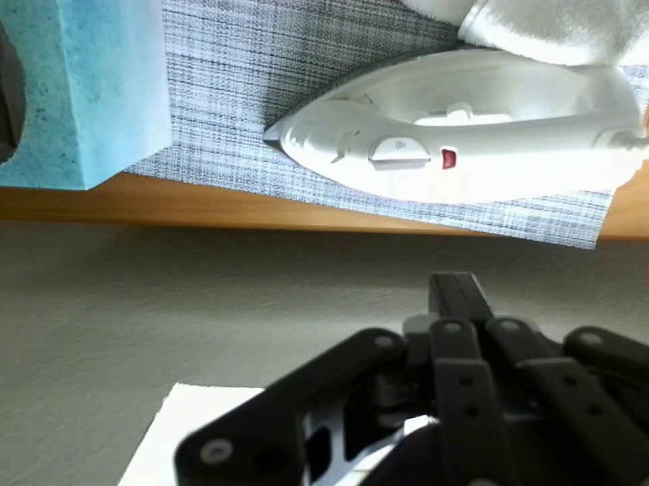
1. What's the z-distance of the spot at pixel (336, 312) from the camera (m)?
Looks like 0.448 m.
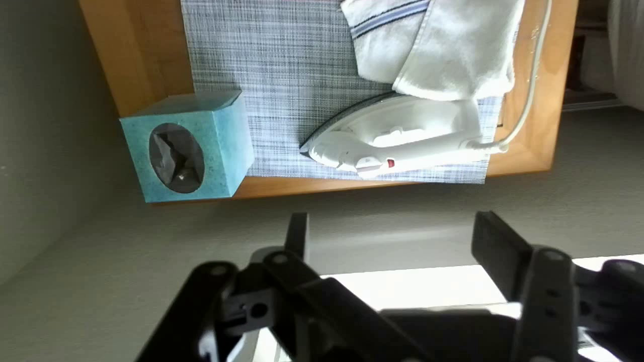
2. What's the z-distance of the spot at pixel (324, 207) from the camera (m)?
Looks like 0.687 m.
